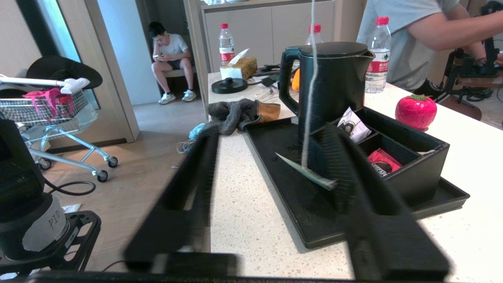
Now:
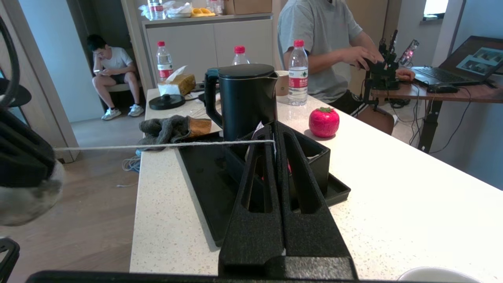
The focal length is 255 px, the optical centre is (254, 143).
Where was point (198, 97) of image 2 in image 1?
[261, 81]
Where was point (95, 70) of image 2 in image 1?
[154, 55]
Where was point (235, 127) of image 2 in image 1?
[317, 113]
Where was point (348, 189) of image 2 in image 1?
[466, 195]
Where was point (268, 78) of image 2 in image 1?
[363, 57]
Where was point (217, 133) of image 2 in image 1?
[289, 119]
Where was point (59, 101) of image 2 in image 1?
[123, 84]
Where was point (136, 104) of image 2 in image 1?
[189, 90]
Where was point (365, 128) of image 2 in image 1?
[467, 121]
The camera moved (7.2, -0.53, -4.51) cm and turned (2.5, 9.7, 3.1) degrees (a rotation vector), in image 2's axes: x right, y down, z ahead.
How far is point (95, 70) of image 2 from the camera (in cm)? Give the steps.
Same point in image 1: (154, 55)
Lens distortion: small
Without the rotation = (154, 55) rotated by (-2.5, -9.7, -3.1) degrees = (97, 67)
Disparity in y = 67 - 70 = -3 px, too small to triangulate
Depth by eye ≈ 319.8 cm
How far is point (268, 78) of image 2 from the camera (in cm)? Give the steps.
Same point in image 1: (363, 57)
Lens distortion: small
Without the rotation = (363, 57) rotated by (-2.5, -9.7, -3.1) degrees = (310, 69)
Disparity in x = 310 - 268 = 42 px
Pixels from centre = 310 - 254 = 56 px
Depth = (focal length × move right - pixels from centre × move ahead) / disparity = (255 × 7.2 - 56 × (-4.51)) / 42 = (1836 - (-252.56)) / 42 = 2088.56 / 42 = 49.7 cm
